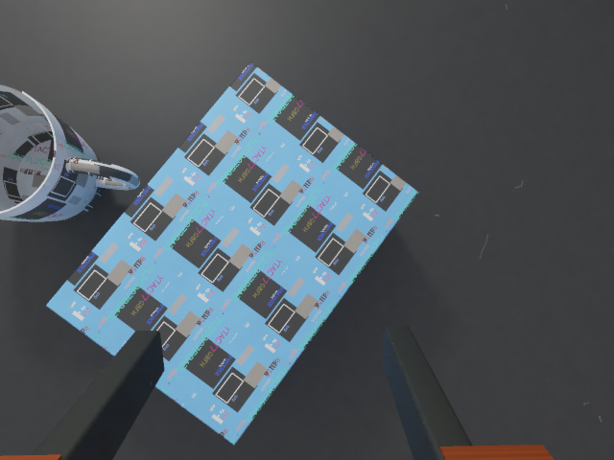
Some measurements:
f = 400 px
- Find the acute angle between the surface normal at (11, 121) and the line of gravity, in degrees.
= 85
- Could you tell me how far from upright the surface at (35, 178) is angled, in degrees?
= 90
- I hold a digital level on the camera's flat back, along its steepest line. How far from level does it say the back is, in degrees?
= 7
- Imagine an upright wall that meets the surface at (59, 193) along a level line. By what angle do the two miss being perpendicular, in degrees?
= 88
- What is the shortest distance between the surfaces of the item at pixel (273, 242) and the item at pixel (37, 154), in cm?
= 2
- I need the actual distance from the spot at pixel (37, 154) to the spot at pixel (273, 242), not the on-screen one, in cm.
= 22
